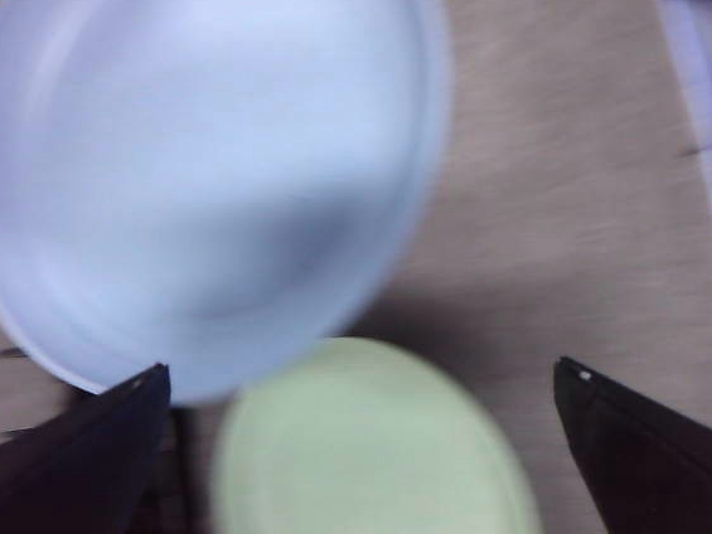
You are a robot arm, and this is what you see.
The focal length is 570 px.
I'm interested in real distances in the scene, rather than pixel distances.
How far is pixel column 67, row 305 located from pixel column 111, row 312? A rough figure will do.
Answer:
roughly 19mm
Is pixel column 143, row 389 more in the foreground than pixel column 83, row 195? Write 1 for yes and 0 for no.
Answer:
1
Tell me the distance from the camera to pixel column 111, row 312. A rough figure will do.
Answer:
It's 254mm away.
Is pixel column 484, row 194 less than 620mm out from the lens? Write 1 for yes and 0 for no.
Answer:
1
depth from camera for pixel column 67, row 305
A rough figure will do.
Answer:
Close to 253mm.
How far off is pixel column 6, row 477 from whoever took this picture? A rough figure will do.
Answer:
It's 83mm away.
